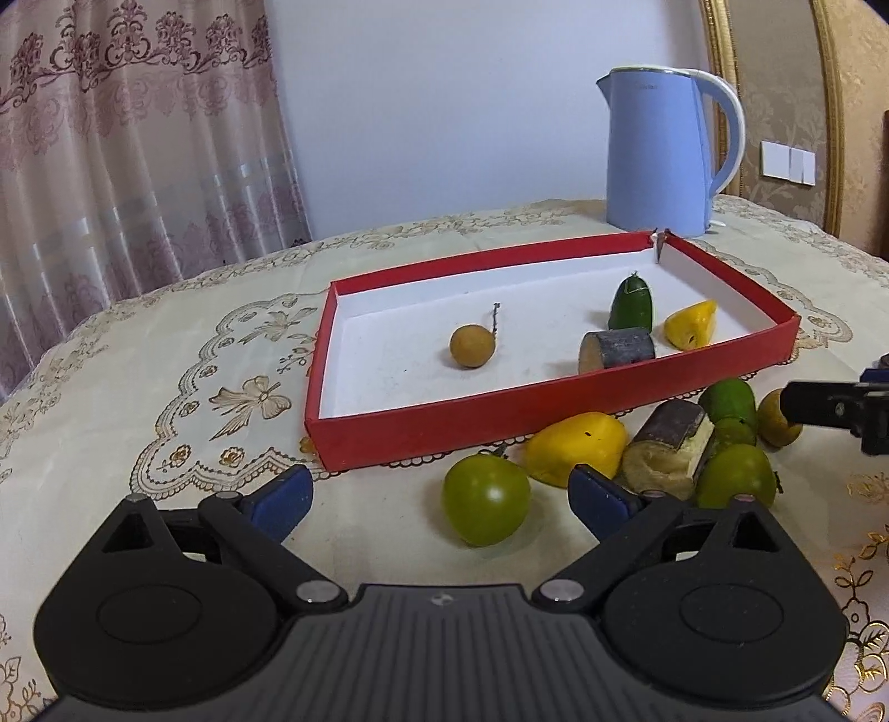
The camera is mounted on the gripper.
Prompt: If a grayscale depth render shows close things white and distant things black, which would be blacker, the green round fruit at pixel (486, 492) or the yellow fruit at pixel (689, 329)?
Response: the yellow fruit

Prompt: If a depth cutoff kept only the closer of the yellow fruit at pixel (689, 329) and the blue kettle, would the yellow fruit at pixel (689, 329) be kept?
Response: yes

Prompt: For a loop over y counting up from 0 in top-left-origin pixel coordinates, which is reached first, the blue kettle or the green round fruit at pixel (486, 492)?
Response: the blue kettle

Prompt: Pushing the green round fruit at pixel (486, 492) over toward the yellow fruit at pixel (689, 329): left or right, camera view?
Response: right

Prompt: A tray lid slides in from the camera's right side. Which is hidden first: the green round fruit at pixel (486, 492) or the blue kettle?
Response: the blue kettle

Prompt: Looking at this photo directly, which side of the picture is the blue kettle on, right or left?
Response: right

